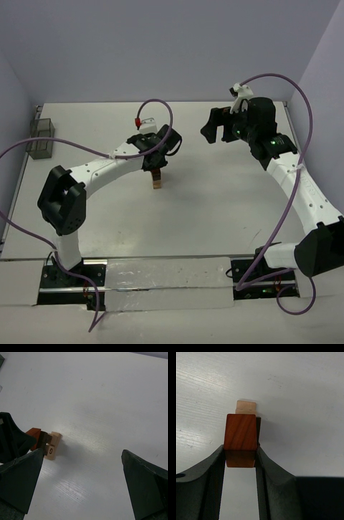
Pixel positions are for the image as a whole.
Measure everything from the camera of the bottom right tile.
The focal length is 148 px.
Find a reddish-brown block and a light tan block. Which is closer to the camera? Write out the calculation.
Reddish-brown block: at (240, 437), depth ≈ 14.0 cm
Light tan block: at (246, 407), depth ≈ 23.4 cm
Depths: 14.0 < 23.4
Closer: reddish-brown block
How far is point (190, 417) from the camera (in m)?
0.249
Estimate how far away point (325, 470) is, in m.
0.277
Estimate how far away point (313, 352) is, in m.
0.239
